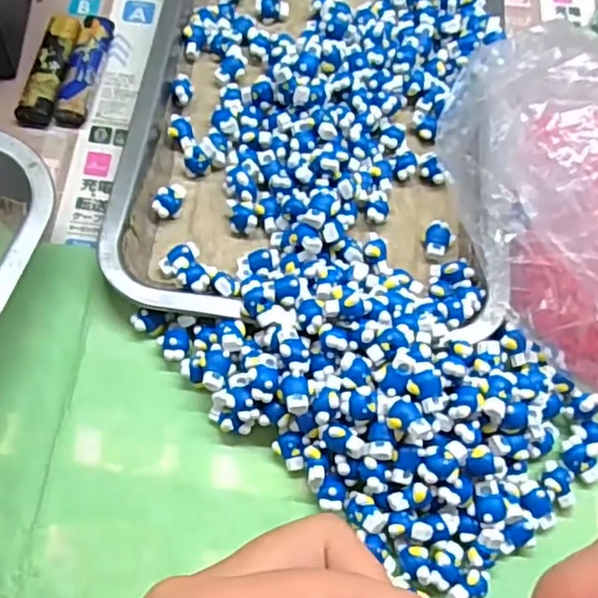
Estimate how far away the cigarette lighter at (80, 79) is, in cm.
39.6
